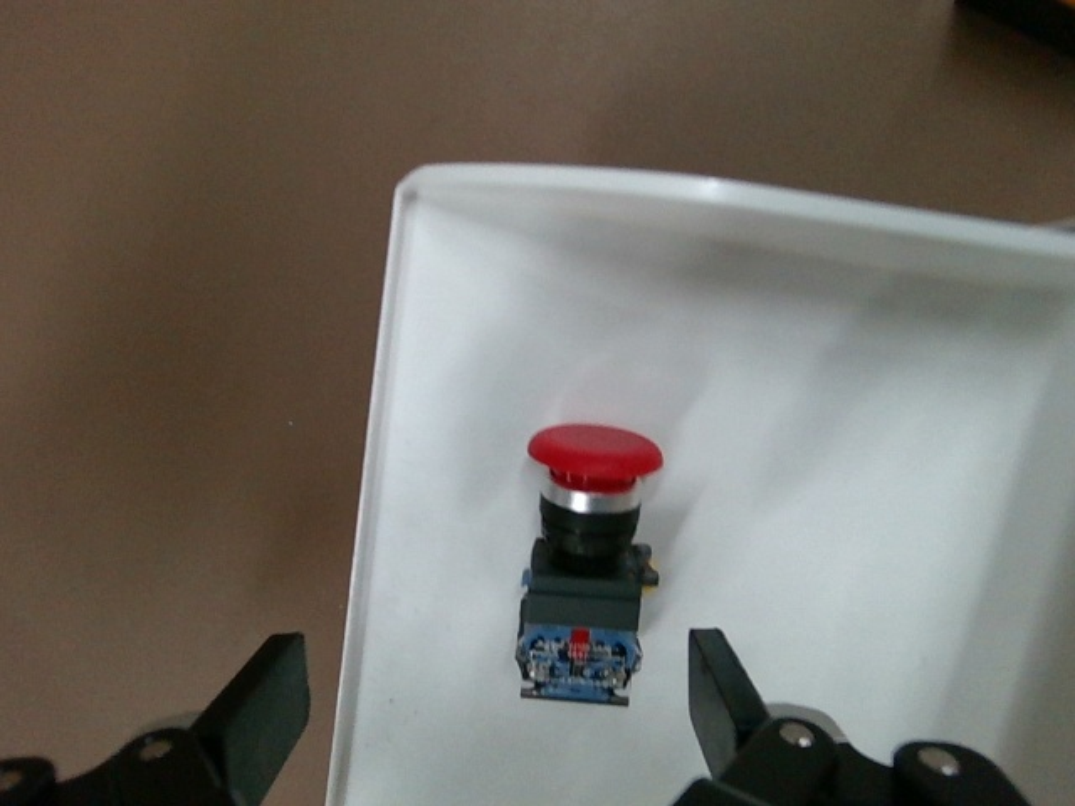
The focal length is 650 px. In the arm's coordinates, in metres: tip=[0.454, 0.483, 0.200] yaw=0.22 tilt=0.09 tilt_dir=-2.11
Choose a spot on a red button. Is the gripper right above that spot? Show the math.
Red button: at (588, 563)
Spot straight below the gripper: (522, 534)
Offset right in the image ≈ 0.024 m
Offset up in the image ≈ -0.003 m
Image right, in the arm's axes = (cos(yaw), sin(yaw)) = (cos(0.22), sin(0.22)) = (0.976, 0.218)
Image up, in the arm's axes = (-sin(yaw), cos(yaw)) = (-0.218, 0.976)
Move = offset right × image right + offset up × image up = 0.024 × (0.976, 0.218) + (-0.003) × (-0.218, 0.976) = (0.024, 0.002) m
Target = tip + move = (0.454, 0.483) + (0.024, 0.002) = (0.478, 0.485) m
Length of the move = √(0.024² + 0.002²) = 0.024 m
Lined up (within 0.02 m)? 0.024 ≥ 0.02, so no
